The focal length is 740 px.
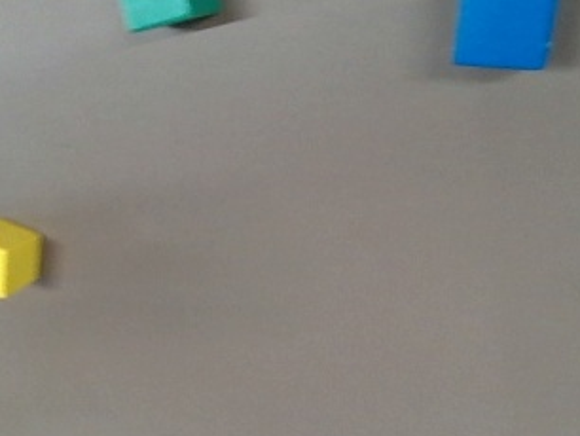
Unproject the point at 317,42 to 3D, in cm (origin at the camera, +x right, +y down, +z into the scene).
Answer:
(1.8, -11.9, 51.3)

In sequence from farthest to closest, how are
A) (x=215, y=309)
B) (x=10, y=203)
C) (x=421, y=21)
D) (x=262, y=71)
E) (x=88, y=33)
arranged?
(x=10, y=203) > (x=215, y=309) > (x=88, y=33) > (x=262, y=71) > (x=421, y=21)

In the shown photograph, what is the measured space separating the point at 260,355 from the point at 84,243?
183 millimetres

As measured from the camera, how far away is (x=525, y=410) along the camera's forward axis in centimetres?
54.3

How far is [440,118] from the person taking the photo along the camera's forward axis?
50.1 cm

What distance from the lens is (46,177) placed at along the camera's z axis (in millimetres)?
626

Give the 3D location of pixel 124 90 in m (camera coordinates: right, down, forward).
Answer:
(-0.130, -0.100, 0.574)

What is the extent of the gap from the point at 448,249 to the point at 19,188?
37.2 centimetres

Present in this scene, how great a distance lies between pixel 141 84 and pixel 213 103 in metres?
0.062

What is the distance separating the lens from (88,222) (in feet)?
2.050

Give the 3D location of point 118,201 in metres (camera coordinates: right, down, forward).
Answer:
(-0.144, -0.013, 0.608)

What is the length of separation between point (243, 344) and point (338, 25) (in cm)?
26.5

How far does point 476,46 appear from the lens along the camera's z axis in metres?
0.441

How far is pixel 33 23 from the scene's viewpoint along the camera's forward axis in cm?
58.2

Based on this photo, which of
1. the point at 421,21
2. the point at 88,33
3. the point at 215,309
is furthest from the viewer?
the point at 215,309

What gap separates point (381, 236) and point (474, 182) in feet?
0.248

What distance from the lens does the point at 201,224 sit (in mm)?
587

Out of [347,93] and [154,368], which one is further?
[154,368]

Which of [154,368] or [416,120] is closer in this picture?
[416,120]

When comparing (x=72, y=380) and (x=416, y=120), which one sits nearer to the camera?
(x=416, y=120)

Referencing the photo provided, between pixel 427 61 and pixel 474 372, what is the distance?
8.94 inches

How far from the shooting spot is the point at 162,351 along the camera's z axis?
64.1cm

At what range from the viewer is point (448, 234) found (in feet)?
1.713
